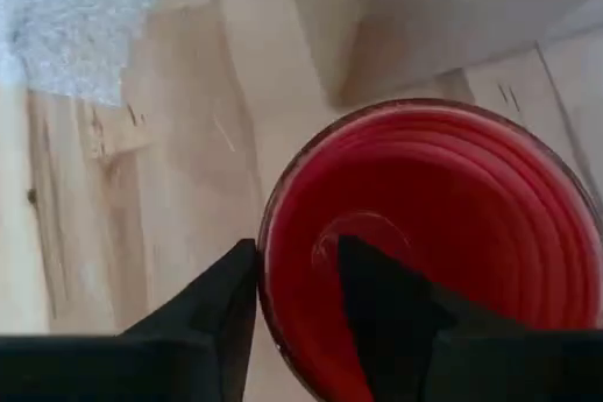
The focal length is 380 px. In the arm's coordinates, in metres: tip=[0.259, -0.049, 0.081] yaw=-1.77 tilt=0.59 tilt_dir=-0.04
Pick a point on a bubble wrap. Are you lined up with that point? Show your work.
Bubble wrap: pixel (43, 35)
Spot straight below the gripper: (301, 268)
Offset right in the image ~ -0.156 m
Offset up in the image ~ 0.140 m
Image right, in the arm's axes = (cos(yaw), sin(yaw)) = (cos(-1.77), sin(-1.77)) = (-0.198, -0.980)
Image up, in the arm's axes = (-sin(yaw), cos(yaw)) = (0.980, -0.198)
Move = offset right * image right + offset up * image up = -0.156 * (-0.198, -0.980) + 0.140 * (0.980, -0.198) = (0.168, 0.125) m
New position = tip + move = (0.259, -0.049) + (0.168, 0.125) = (0.427, 0.076) m
Distance to move = sqrt(0.168**2 + 0.125**2) = 0.209 m
Lined up (within 0.02 m)? 0.209 >= 0.02, so no
